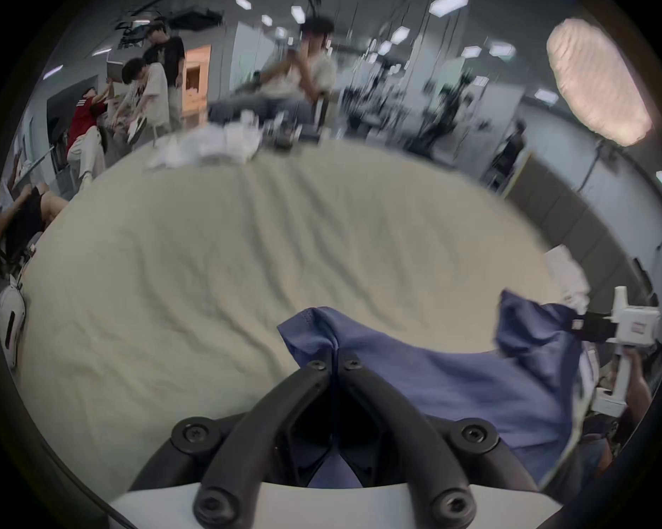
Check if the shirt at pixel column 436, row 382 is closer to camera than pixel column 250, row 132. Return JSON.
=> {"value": true}
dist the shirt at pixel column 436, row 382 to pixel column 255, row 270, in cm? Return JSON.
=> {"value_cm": 23.2}
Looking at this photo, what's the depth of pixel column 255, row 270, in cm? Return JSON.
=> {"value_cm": 23.2}
